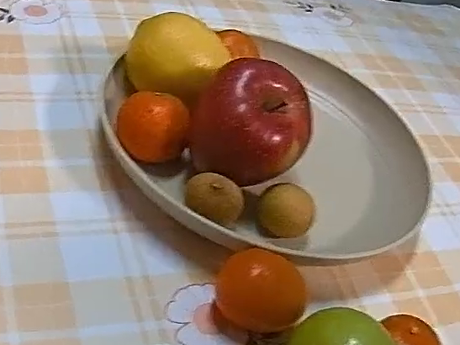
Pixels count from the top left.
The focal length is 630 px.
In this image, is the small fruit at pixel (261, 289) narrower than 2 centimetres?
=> no
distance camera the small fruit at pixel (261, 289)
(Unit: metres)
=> Approximately 0.259 metres.
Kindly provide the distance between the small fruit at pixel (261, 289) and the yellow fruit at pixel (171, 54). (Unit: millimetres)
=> About 143 millimetres.
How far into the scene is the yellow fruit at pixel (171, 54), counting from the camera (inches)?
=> Close to 12.9 inches.
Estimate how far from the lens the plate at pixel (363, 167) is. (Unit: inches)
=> 14.6 inches.
